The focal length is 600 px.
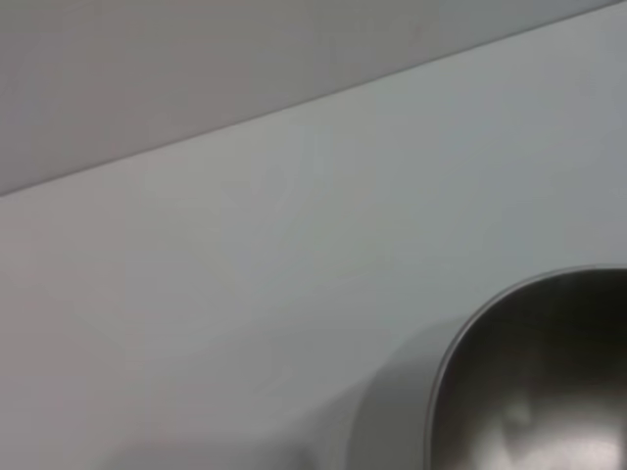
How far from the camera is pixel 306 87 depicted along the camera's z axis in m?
0.498

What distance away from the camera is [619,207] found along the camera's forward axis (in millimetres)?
444

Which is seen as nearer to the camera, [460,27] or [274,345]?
[274,345]

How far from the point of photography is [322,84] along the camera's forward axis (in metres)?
0.505

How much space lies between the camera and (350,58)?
0.502 metres

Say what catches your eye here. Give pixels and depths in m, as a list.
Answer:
- bowl [549, 382]: 0.292 m

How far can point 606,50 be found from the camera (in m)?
0.600

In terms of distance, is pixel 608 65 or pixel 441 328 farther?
pixel 608 65

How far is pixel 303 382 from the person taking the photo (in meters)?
0.331

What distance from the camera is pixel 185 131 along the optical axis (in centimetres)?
46.0

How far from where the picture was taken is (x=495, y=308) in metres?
0.268

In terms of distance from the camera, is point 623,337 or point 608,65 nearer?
point 623,337

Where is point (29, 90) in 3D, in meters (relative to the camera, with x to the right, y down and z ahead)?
(-0.169, -0.090, 0.367)

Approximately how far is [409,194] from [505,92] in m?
0.172

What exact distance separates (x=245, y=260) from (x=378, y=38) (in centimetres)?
23.9

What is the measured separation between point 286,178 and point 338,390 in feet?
0.577

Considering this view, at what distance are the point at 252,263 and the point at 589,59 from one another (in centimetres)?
41.5

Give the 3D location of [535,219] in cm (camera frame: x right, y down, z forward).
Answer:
(16.3, -1.3, 43.0)
